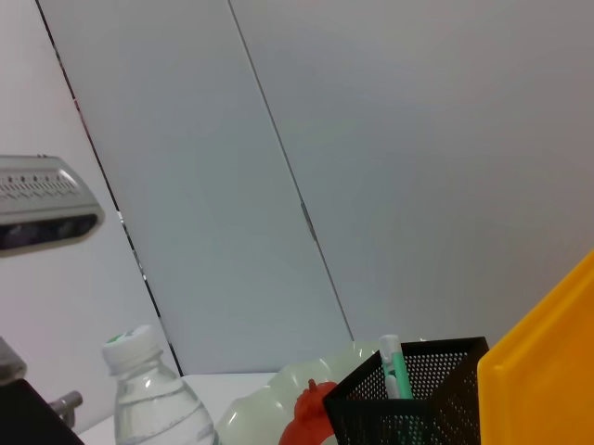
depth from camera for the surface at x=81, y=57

90 cm from the camera.

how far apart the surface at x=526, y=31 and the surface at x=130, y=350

Straight line: 39 cm.

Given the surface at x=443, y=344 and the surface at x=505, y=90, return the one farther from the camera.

I'd go with the surface at x=505, y=90.

